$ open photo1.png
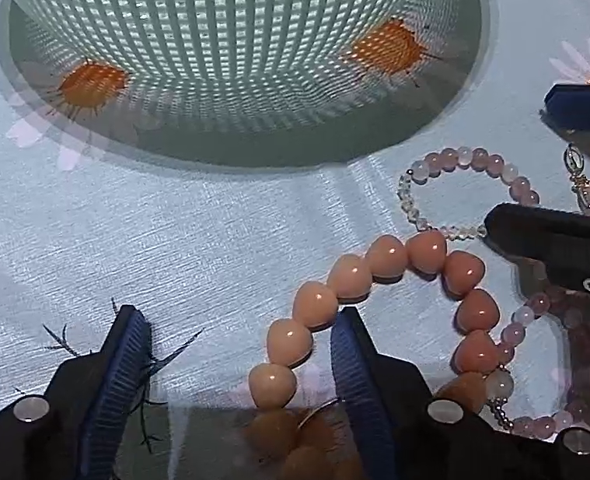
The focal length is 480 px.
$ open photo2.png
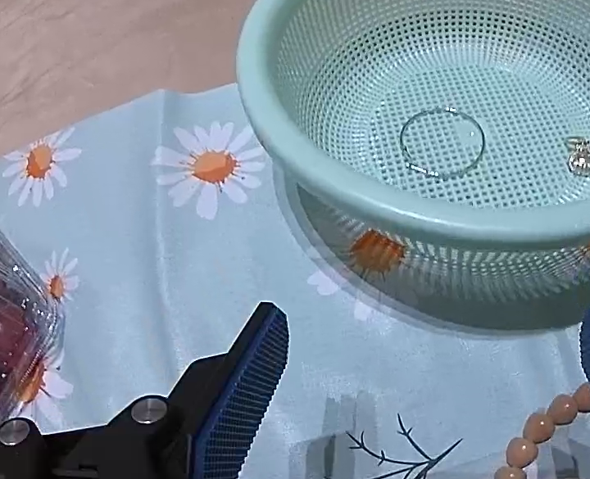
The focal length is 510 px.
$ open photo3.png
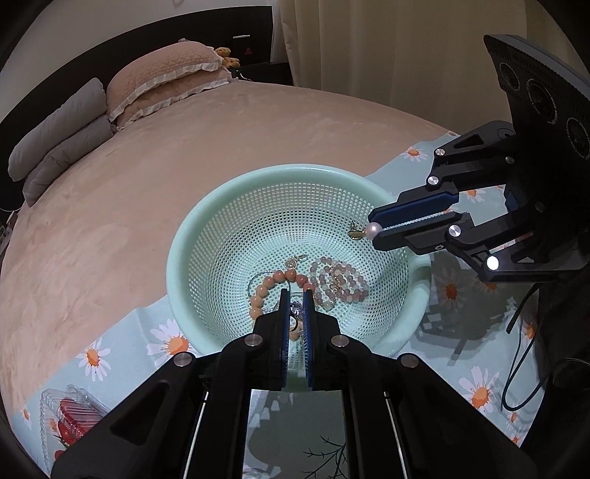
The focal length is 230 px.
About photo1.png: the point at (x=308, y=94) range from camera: 15.1cm.
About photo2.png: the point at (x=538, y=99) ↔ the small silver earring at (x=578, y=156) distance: 4.5cm.
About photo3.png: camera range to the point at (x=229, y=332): 17.9cm.
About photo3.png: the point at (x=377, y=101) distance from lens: 106.5cm.
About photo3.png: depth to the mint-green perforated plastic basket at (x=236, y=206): 22.7cm.
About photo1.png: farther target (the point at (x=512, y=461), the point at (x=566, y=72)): The point at (x=566, y=72).
